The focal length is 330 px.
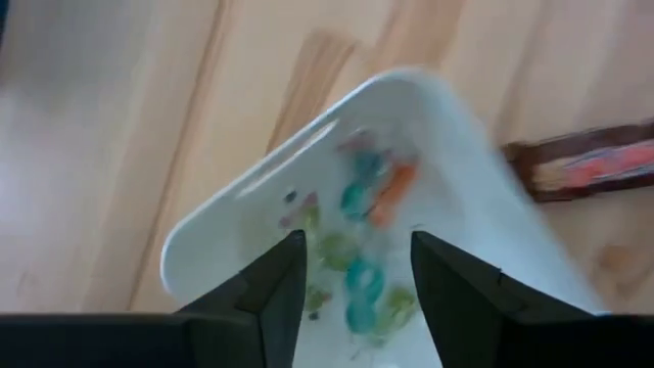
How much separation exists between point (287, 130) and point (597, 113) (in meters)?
0.19

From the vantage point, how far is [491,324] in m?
0.06

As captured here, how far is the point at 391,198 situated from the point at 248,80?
11.6cm

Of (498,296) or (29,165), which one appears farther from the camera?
(29,165)

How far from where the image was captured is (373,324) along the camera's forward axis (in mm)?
213

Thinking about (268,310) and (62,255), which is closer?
(268,310)

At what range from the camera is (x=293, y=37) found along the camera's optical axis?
203 mm

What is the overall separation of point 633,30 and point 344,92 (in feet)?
0.58

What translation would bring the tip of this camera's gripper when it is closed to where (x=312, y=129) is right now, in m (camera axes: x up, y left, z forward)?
(0.043, 0.017, 0.028)

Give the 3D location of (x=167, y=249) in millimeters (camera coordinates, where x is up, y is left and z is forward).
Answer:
(-25, 66, 133)

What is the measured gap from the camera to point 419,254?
97 mm

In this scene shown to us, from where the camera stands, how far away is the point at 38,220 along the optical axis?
0.22 m

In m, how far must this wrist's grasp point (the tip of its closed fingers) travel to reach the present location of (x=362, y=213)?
0.10

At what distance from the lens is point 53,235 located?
0.709 ft

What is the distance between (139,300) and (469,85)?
254 mm

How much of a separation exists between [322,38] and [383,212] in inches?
4.48

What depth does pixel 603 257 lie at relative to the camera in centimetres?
20.9

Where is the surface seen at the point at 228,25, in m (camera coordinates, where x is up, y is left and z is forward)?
(0.100, 0.063, 0.204)

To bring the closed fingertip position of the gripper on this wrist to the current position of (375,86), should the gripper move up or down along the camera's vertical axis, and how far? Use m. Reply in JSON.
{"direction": "up", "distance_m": 0.058}

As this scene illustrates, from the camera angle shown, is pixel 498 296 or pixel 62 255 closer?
pixel 498 296

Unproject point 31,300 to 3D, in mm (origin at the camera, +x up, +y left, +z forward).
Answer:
(-76, 200, 220)

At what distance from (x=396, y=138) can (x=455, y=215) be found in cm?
6.1

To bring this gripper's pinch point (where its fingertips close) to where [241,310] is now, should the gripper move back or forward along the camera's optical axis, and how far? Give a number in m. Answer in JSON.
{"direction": "back", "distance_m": 0.051}

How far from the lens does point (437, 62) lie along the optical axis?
20.2 centimetres

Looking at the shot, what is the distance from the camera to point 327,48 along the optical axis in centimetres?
20.3
